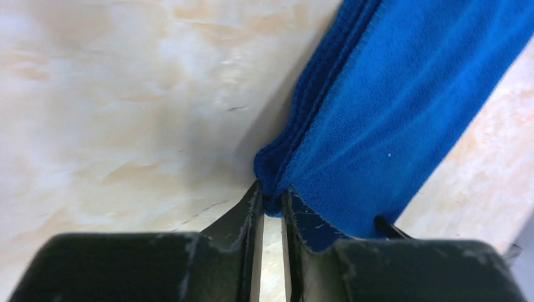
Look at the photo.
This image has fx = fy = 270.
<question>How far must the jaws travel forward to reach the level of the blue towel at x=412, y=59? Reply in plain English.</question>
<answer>The axial distance from the jaws to the blue towel is 6.5 cm.</answer>
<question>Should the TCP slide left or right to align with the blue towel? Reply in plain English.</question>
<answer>To bring the tool in line with the blue towel, nudge it right.</answer>
